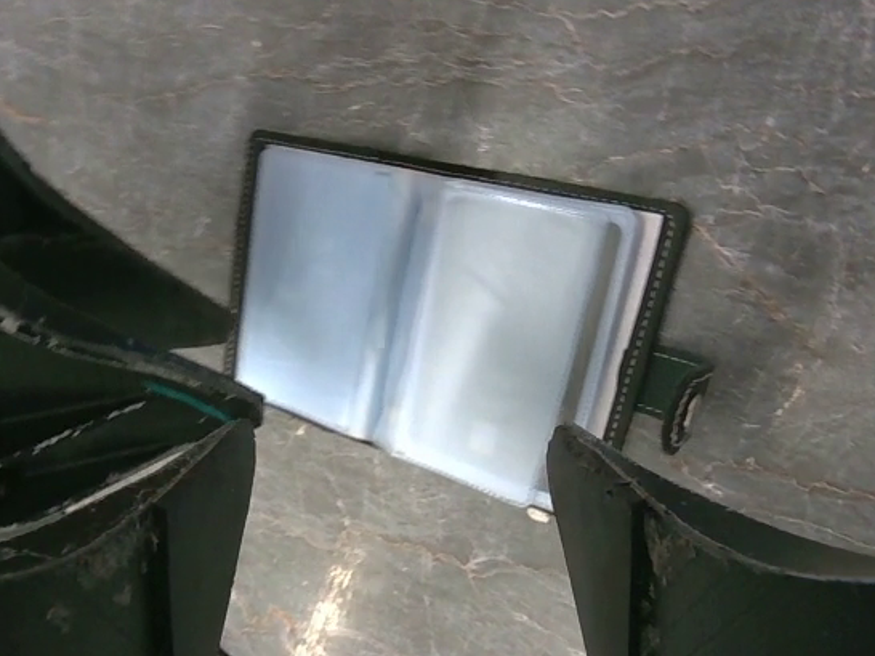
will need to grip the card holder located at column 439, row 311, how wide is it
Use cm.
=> about 10.1 cm
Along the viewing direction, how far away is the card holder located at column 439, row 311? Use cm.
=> about 20.8 cm
